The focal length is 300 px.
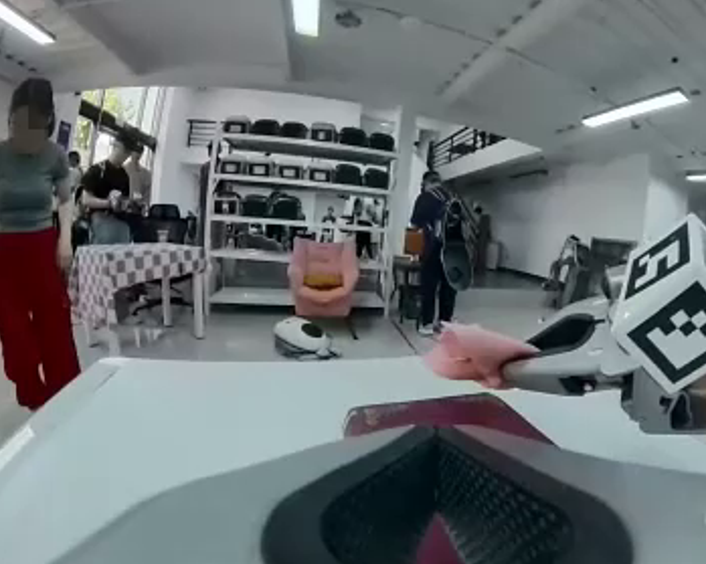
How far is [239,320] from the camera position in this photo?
3.32 meters

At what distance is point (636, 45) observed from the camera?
1.50 metres

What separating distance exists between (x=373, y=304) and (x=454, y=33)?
3.05m

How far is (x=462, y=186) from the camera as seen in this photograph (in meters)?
6.32

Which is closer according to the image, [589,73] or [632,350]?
[632,350]

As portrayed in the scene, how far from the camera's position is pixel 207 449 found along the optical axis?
0.29 metres

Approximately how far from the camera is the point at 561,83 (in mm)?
2552

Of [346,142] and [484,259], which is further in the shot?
[484,259]

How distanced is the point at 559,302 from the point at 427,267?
285.5 centimetres

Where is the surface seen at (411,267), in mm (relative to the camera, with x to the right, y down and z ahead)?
(675, -167, 3512)

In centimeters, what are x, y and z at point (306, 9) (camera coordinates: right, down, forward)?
(-45.3, -197.6, 184.2)

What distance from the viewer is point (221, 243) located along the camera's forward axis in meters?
3.81

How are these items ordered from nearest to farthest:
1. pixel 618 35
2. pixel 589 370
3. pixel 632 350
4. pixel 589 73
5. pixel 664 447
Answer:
pixel 632 350
pixel 589 370
pixel 664 447
pixel 618 35
pixel 589 73

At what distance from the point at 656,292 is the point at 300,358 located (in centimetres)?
240.2

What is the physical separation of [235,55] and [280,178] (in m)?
1.66

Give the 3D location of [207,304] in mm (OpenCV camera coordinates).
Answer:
(-1643, 247, 3442)

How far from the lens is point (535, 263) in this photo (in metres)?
5.43

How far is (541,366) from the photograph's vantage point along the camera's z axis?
8.19 inches

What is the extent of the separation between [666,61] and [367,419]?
12.319 feet

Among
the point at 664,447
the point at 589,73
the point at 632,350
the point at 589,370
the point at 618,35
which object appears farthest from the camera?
the point at 589,73

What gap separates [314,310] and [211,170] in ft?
6.17

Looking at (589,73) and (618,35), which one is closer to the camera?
(618,35)

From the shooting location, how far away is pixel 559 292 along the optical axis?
13.928 ft
